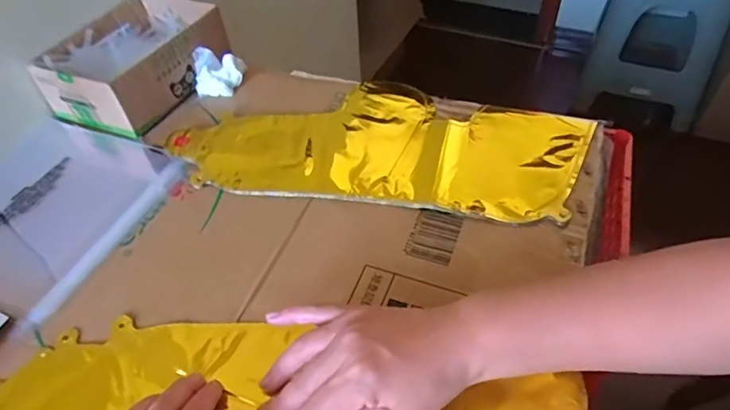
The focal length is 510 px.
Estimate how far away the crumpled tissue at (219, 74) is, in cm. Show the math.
Edges: (193, 68), (246, 68)
Actual size ≈ 6.3 cm
Size in pixels = 246 - 193 = 53 px
Depth = focal length × actual size / size in pixels = 510 × 6.3 / 53 = 60.6 cm
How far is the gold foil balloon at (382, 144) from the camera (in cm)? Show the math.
Edges: (167, 136), (576, 180)
Actual size ≈ 42.5 cm
Size in pixels = √((576 - 167)² + (180 - 136)²) = 411 px
Depth = focal length × actual size / size in pixels = 510 × 42.5 / 411 = 52.7 cm
